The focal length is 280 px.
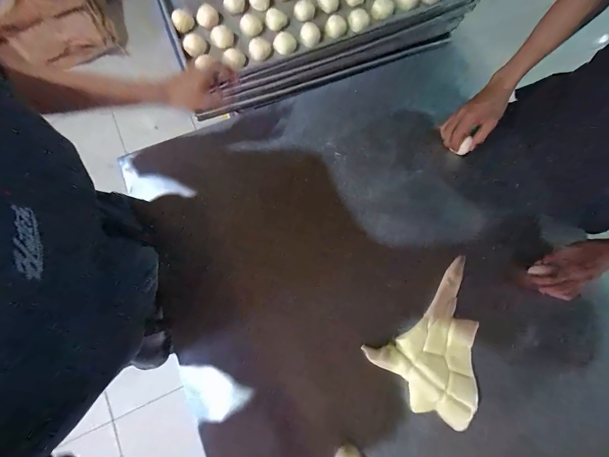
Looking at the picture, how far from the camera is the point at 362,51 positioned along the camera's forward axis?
0.689 m

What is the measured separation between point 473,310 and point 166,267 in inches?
26.00

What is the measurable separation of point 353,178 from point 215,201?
0.317 m

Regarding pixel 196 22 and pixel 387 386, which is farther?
pixel 196 22

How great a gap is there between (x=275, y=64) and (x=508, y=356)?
2.726 feet

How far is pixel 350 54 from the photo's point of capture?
2.262 ft

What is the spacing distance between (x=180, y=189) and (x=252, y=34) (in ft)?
1.309

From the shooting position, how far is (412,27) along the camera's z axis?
2.282 feet

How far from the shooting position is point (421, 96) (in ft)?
2.352

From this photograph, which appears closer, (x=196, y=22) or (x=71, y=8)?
(x=196, y=22)

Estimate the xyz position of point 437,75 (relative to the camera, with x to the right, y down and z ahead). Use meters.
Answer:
(0.343, -0.395, 0.734)

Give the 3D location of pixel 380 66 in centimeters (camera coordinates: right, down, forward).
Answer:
(19.2, -40.8, 71.5)

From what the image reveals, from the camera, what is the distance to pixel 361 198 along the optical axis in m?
0.658

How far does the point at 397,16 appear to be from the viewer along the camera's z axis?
685 mm

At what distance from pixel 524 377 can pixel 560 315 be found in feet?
0.494

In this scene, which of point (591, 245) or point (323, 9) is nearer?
point (591, 245)

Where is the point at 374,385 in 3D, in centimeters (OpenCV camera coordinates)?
(12.9, 28.8, 52.1)

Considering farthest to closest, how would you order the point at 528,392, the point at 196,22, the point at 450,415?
the point at 196,22, the point at 528,392, the point at 450,415

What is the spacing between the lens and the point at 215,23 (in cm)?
64.3

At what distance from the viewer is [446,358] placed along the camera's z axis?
0.539 meters

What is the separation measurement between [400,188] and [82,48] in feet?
5.774

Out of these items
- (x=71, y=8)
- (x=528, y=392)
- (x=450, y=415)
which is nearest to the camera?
(x=450, y=415)

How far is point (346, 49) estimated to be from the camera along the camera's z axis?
0.681m
